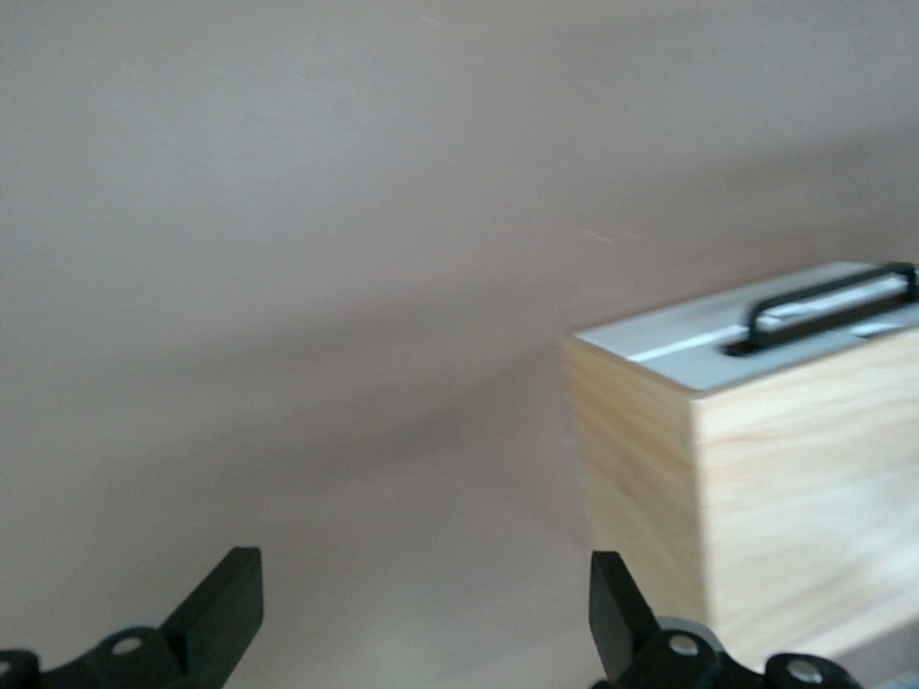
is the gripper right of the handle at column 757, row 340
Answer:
no
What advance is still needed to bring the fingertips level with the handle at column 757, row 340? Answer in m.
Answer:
0.267 m
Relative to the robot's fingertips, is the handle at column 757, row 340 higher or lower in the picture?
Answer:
higher
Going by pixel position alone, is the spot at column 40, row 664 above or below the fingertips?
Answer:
below
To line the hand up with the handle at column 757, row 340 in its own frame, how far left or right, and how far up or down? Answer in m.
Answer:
0.235 m to the right, 0.047 m up
